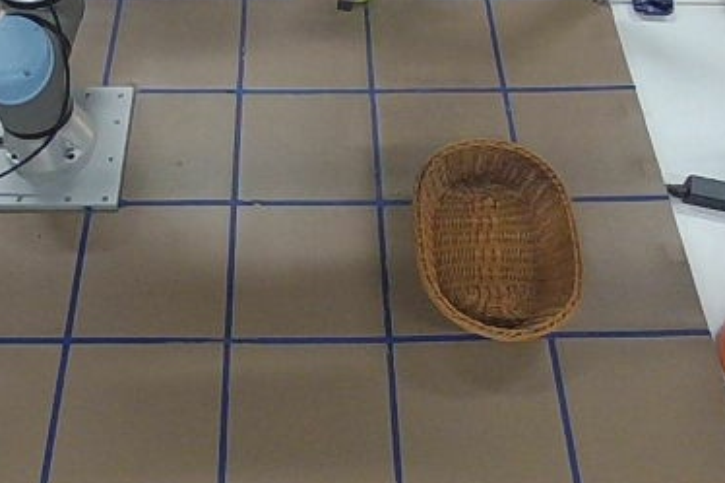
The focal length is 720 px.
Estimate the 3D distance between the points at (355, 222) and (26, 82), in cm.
53.9
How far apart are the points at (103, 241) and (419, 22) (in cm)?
73.2
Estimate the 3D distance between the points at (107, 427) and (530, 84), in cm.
92.8
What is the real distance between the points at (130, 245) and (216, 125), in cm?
27.1
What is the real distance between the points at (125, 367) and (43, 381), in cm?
11.7
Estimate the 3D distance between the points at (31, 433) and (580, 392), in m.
0.777
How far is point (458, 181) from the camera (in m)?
1.182
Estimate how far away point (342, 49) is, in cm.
135.2
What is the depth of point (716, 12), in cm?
150.2
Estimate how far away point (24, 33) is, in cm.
104.1
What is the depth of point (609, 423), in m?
0.999
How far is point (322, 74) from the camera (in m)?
1.319
